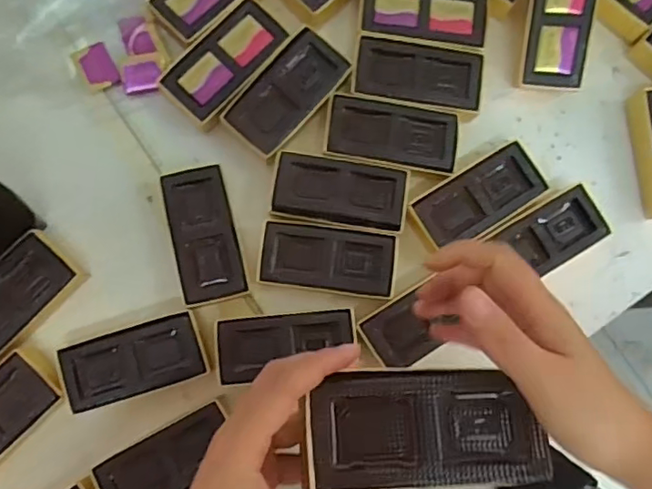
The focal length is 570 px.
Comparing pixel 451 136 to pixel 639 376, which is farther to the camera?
pixel 639 376

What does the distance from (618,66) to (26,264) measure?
0.560m

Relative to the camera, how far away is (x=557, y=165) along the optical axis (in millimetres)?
531

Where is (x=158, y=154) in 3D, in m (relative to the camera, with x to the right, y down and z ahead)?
(-0.150, -0.081, 0.516)

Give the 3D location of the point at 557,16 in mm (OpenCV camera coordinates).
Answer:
(200, -196, 496)

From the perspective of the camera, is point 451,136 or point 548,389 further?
point 451,136

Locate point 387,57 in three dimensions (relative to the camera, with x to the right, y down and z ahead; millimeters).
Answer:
(54, -164, 506)

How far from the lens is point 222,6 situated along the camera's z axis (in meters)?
0.509

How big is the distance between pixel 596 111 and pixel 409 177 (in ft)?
0.657

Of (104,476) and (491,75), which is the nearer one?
(104,476)

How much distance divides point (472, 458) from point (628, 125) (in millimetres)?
399

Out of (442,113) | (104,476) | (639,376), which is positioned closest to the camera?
(104,476)

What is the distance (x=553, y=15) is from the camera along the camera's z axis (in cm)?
49.6

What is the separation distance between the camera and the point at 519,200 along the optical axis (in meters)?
0.492

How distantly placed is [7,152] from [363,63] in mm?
324

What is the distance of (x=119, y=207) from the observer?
508mm

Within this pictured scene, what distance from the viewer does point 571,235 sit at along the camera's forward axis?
491 mm

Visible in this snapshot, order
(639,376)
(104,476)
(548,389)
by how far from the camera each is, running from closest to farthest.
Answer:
(548,389) → (104,476) → (639,376)

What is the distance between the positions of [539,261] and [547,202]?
0.171 feet

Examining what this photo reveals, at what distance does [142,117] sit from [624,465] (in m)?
0.455

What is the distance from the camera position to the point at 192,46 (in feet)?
1.649

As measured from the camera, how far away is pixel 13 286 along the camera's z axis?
0.463 m

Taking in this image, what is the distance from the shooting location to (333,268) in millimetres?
483
